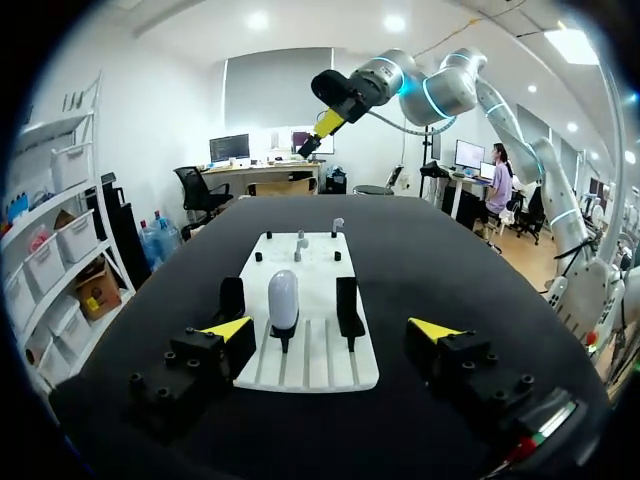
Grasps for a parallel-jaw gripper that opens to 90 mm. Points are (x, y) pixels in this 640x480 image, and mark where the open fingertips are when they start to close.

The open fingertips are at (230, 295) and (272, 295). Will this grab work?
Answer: No

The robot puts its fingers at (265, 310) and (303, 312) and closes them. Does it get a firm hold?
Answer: Yes

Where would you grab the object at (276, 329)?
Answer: [[260, 309], [308, 312]]

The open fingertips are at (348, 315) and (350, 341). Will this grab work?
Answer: No

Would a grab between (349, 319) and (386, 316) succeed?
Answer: No

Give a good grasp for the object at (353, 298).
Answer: [[326, 321], [368, 319]]

